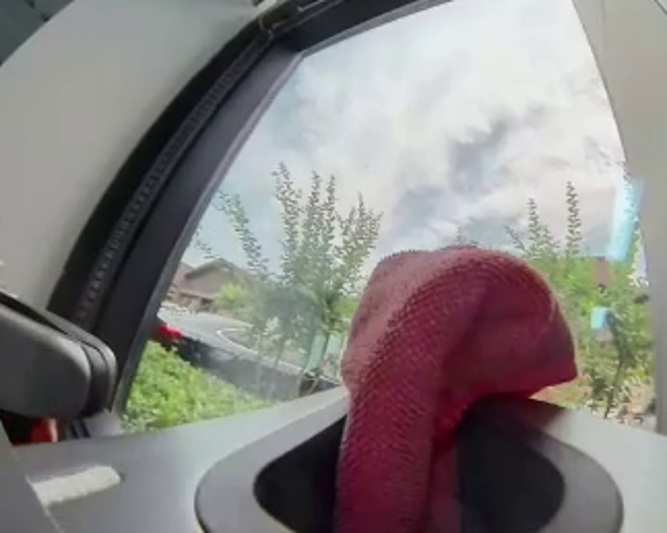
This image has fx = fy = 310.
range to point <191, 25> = 20 inches
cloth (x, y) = <438, 356>
